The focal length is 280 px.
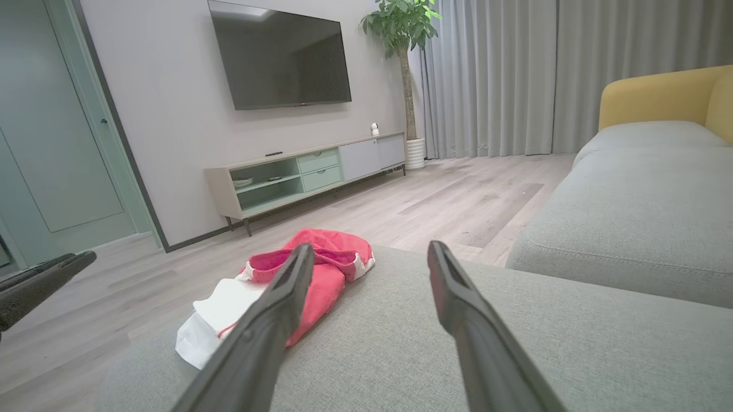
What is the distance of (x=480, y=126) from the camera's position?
11.933 ft

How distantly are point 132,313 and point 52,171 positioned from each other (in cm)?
192.6

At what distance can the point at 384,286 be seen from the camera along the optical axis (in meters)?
0.42

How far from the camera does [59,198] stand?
221.5 centimetres

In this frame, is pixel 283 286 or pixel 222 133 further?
pixel 222 133

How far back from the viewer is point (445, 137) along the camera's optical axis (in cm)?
400.7

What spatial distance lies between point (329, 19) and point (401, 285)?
3.13m

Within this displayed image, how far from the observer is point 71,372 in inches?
37.05

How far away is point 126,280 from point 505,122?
393.2cm

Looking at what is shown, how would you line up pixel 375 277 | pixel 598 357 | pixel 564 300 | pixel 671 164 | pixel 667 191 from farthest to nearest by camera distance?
1. pixel 671 164
2. pixel 667 191
3. pixel 375 277
4. pixel 564 300
5. pixel 598 357

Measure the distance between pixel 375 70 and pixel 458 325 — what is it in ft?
12.07

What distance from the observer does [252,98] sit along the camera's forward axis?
218.9 centimetres

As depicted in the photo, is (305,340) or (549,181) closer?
(305,340)

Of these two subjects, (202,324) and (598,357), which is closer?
(598,357)

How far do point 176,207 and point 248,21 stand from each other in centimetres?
149.6

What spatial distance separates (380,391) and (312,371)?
3.05 inches

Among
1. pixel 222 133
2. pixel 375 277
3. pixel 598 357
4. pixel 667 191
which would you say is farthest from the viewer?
pixel 222 133

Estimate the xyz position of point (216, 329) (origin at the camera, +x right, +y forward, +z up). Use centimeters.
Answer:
(-17.5, 32.5, -11.7)

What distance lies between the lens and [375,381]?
0.866 ft

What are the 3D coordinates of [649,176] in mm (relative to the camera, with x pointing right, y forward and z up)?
(780, 748, 145)

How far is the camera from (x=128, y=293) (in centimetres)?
146.9

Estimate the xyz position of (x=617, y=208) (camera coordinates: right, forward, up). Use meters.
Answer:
(0.534, 0.585, 0.043)

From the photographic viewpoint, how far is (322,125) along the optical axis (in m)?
2.81
